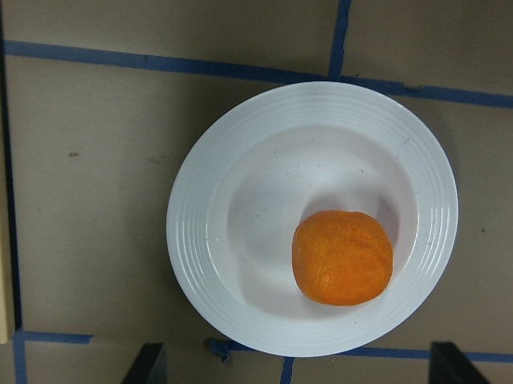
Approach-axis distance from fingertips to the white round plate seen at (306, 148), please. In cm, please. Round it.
Projected onto the approach axis, the distance from the fingertips to the white round plate seen at (306, 148) comes to 20 cm.
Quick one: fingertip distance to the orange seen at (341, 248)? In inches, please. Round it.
Right now, the orange seen at (341, 248) is 7 in from the gripper tips.
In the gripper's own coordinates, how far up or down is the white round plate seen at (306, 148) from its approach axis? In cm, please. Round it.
For the arm to point straight at the white round plate seen at (306, 148), its up/down shift in the gripper frame is 8 cm up.
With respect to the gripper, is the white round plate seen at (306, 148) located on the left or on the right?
Measured against the claw, the white round plate seen at (306, 148) lies right.
